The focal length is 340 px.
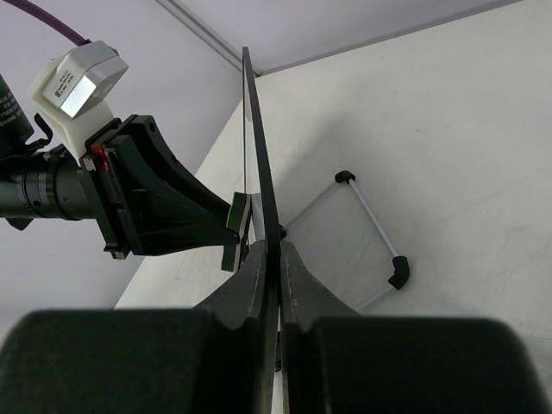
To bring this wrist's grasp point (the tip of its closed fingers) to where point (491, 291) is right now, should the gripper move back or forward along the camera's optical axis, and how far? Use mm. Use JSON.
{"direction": "forward", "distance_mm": 59}

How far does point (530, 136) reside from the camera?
0.774 feet

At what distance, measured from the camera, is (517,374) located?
0.099ft

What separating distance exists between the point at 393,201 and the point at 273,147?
0.284m

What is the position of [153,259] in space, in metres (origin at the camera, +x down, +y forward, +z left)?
(0.107, 0.755, 0.277)

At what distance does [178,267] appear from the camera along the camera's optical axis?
0.617 m

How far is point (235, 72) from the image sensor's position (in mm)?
857

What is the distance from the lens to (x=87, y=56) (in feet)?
0.665

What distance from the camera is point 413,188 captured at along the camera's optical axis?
29.3cm

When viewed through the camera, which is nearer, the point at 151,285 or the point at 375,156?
the point at 375,156

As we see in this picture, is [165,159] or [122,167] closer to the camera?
[122,167]

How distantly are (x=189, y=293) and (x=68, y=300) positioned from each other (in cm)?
47.3

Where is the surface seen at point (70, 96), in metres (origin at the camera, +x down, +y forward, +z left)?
(-0.071, 0.206, 0.128)

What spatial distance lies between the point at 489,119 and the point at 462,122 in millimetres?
22

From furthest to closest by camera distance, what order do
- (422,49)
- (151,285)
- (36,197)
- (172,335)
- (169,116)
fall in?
(169,116), (151,285), (422,49), (36,197), (172,335)

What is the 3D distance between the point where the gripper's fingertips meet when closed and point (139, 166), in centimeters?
14.3

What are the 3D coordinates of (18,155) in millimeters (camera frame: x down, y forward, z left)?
(-43, 256, 198)

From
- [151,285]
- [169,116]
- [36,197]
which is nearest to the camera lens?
[36,197]

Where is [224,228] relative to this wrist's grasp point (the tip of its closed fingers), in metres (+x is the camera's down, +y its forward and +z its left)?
(-0.004, 0.130, 0.042)

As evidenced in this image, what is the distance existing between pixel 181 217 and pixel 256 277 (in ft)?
0.608

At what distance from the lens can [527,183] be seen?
223mm

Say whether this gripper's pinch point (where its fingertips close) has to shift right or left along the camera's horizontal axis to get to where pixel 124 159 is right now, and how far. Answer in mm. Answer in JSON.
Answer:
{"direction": "left", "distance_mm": 103}

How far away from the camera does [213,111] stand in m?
0.856

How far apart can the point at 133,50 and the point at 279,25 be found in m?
0.349

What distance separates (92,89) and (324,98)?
357 millimetres

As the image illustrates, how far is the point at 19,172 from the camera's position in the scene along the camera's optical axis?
0.256 m

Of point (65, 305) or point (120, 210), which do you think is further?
point (65, 305)
